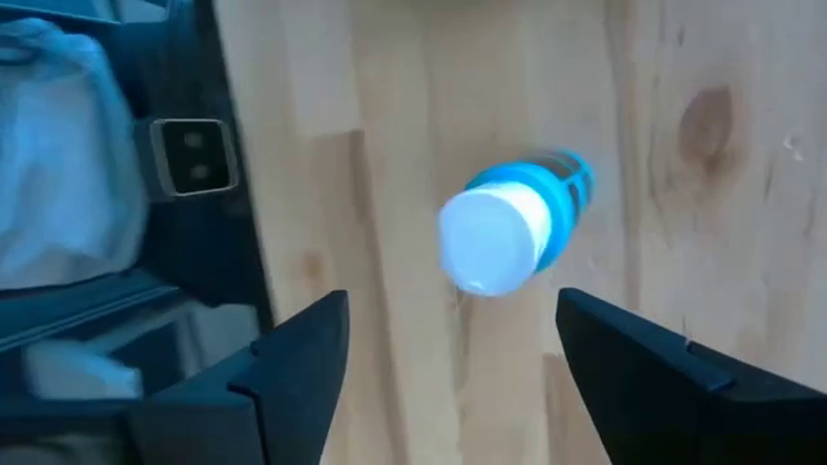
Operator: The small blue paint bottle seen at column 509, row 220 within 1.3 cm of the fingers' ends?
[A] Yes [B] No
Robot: [B]
